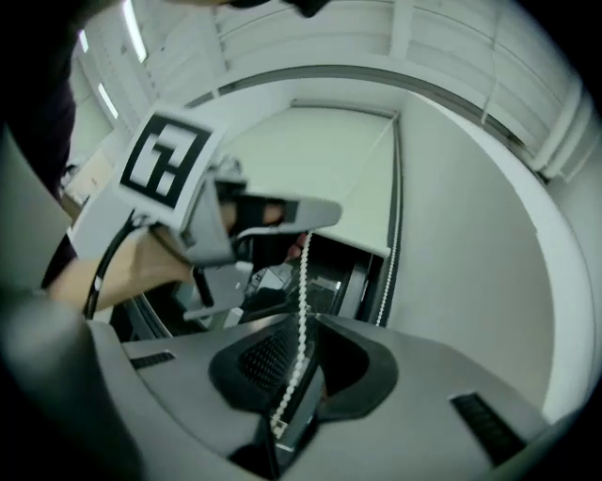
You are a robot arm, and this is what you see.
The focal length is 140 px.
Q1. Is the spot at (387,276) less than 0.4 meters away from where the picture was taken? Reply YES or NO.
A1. YES.

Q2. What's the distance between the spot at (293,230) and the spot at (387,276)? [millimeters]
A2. 224 millimeters.

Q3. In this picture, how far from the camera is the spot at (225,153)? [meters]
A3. 0.500 meters.

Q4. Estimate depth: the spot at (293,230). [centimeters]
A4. 12.5 centimeters.

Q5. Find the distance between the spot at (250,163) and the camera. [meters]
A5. 0.430 meters.

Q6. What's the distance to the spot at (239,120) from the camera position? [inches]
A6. 21.3 inches.

